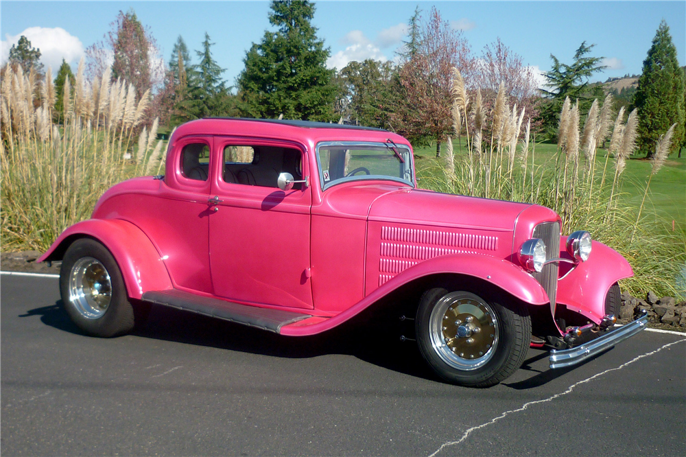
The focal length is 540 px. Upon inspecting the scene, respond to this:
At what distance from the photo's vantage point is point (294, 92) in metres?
29.9

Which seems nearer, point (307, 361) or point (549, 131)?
point (307, 361)

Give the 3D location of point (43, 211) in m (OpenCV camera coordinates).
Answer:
(-4.39, -0.25, 7.94)

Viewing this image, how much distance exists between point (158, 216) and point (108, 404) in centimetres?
187

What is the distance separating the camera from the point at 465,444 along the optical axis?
2895 mm

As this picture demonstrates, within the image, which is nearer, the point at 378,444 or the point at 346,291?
the point at 378,444

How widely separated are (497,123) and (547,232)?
107 inches

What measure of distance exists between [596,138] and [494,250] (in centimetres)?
392

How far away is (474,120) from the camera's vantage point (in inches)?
263

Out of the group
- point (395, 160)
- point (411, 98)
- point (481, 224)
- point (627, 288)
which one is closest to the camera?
point (481, 224)

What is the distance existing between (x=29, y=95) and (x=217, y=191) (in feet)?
19.3

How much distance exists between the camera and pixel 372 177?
461 centimetres

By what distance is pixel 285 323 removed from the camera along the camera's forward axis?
3.94m

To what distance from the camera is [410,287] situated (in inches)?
150

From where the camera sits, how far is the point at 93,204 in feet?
27.0

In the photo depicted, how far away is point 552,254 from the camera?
13.5ft

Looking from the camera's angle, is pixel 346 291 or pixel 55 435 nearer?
pixel 55 435

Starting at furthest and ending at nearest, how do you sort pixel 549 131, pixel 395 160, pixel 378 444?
pixel 549 131 → pixel 395 160 → pixel 378 444

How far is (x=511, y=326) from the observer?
342 cm

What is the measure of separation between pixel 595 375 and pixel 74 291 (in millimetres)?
4395

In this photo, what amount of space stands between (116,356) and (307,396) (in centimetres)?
173

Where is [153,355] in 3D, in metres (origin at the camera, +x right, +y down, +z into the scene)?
(-1.51, 1.01, 4.30)

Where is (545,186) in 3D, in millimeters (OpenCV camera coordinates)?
(2698, -561, 7203)
